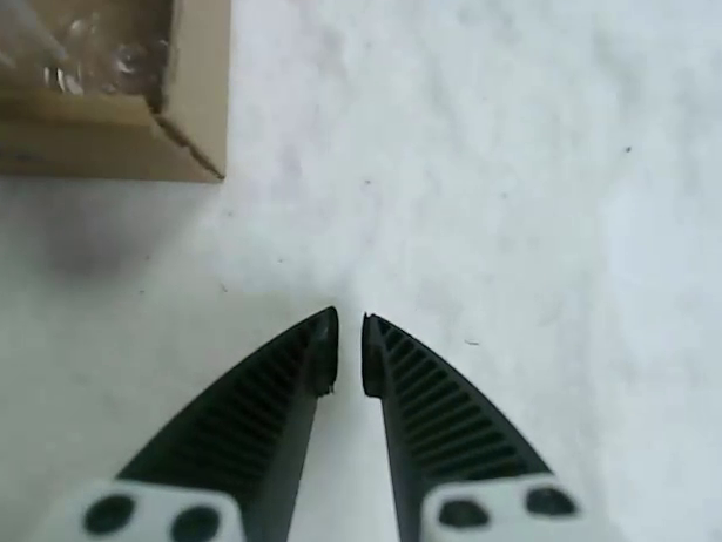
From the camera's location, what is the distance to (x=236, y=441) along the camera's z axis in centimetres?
9.4

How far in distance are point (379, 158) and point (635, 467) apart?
0.136m

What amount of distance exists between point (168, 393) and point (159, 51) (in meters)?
0.106

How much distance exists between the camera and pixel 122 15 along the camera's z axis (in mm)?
163

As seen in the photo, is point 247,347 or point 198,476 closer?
point 198,476

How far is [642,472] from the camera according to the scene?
0.178 m

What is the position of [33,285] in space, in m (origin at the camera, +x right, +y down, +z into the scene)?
(-0.102, 0.005, 0.168)

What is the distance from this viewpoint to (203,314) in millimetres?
171

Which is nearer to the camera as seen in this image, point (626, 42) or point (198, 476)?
point (198, 476)

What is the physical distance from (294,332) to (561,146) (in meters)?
0.118

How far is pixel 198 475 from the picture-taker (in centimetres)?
8.6

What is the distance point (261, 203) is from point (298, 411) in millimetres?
86

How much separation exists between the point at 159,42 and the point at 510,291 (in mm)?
137

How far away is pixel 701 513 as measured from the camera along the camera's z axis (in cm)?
17.8

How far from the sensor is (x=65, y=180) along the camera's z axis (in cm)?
17.1

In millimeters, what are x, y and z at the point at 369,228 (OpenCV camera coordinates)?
(3, -14, 177)

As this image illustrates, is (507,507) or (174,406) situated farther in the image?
(174,406)

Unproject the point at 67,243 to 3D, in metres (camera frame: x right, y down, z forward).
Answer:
(-0.092, -0.009, 0.170)

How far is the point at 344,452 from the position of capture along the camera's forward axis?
0.171m

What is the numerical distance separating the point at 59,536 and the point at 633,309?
18.0cm

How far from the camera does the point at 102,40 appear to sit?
163mm
